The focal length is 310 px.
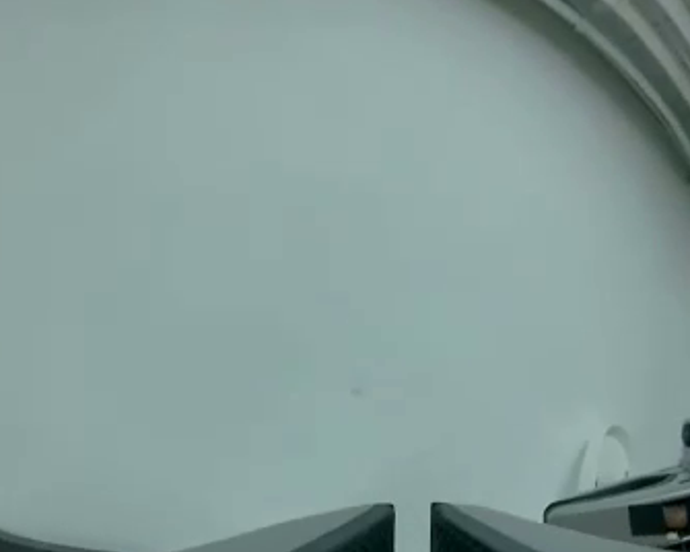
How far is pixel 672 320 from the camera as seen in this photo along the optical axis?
3.344ft

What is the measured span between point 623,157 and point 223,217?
1581 mm

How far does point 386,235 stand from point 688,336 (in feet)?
6.10

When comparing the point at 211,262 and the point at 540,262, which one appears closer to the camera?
the point at 211,262

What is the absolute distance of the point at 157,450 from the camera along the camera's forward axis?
19.93 inches

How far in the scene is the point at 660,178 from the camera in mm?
1189

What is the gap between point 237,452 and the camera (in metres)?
0.54

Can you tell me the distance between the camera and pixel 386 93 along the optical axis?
2.538ft

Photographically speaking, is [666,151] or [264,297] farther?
[666,151]

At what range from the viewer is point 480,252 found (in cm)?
75.6

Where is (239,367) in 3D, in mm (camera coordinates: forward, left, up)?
(575, 203, -165)

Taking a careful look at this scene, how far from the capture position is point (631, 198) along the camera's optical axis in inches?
40.85

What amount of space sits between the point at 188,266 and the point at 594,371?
1187 millimetres

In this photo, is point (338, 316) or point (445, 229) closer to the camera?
point (338, 316)

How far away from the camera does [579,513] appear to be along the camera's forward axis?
0.357ft

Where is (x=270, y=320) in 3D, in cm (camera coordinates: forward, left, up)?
(60.6, 14.4, -8.2)

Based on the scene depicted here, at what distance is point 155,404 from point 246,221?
1.264ft

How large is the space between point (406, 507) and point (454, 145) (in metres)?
0.92

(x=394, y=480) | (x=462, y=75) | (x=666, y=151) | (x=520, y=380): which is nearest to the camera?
(x=394, y=480)

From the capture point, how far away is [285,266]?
2.079ft

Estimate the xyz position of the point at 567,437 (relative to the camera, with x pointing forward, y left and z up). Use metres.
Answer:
(0.721, -0.692, -0.485)

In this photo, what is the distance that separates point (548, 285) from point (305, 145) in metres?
0.75

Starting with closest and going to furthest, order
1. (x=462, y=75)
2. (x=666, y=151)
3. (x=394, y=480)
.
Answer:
(x=394, y=480), (x=462, y=75), (x=666, y=151)
